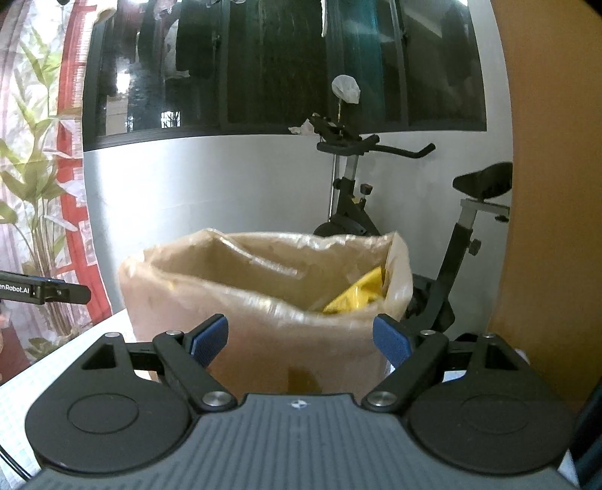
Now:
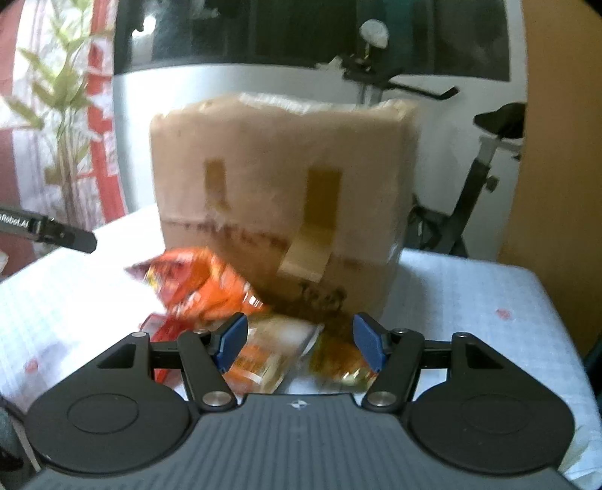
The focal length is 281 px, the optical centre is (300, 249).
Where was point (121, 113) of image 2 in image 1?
[96, 191]
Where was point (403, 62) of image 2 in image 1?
[376, 118]
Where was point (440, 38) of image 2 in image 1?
[412, 89]
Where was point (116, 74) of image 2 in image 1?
[87, 151]
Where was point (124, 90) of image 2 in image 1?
[97, 166]
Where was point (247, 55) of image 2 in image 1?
[219, 124]
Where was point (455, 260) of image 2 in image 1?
hidden
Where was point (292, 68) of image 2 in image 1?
[265, 135]
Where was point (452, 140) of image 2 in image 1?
[431, 198]
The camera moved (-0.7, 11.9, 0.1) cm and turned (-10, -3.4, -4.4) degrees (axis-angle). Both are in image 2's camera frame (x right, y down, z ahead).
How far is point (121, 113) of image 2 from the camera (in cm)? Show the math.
Same point in image 1: (96, 191)
Lens distortion: too large to triangulate
Depth ≈ 93.6 cm
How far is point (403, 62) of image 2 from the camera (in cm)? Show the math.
Same point in image 1: (376, 118)
Lens distortion: too large to triangulate
Depth ≈ 129.5 cm
